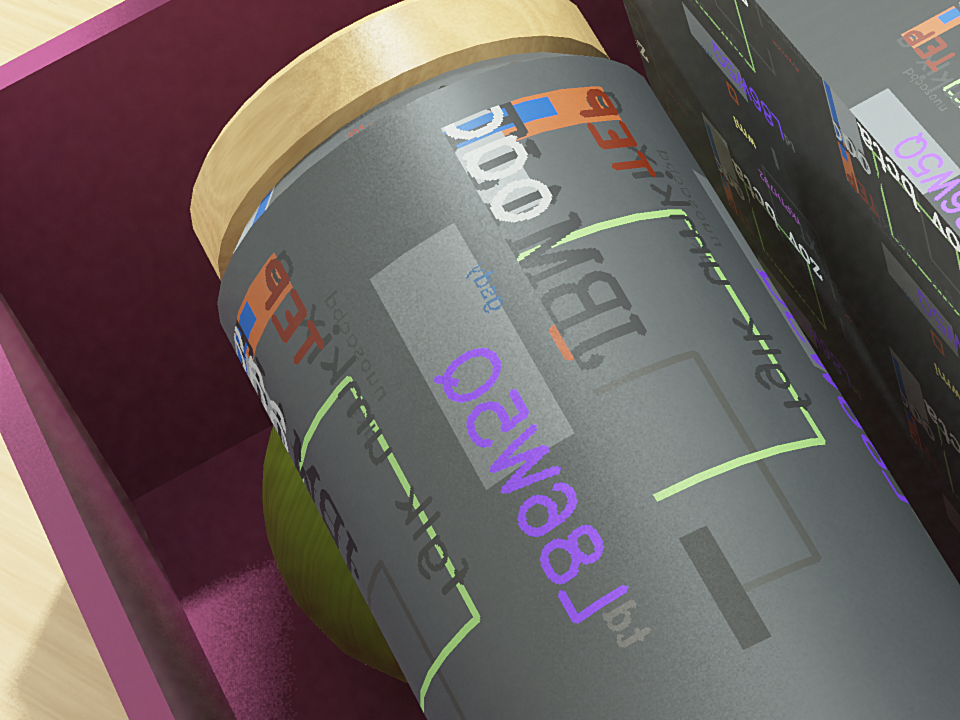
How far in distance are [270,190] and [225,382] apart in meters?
0.153

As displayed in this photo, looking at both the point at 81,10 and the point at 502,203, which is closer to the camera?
the point at 502,203

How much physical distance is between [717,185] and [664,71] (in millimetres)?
25

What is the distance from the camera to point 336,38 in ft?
1.420

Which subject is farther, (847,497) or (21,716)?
(21,716)

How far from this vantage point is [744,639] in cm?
38.5

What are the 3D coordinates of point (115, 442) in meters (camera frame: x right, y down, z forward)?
(-0.077, 0.017, 0.583)

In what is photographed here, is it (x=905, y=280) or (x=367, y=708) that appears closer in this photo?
(x=905, y=280)

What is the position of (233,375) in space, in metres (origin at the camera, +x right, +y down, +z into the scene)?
(-0.052, 0.003, 0.584)

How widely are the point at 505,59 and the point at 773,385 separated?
68 mm

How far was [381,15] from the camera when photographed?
0.433 meters

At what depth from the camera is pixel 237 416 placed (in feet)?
1.946

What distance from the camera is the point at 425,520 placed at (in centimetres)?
40.9

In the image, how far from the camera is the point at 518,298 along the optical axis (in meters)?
0.409

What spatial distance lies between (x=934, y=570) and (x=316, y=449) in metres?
0.097

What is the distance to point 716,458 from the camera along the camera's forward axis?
39.8 cm

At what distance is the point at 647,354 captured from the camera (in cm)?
40.5

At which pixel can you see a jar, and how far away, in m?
(558, 390), 0.403 m
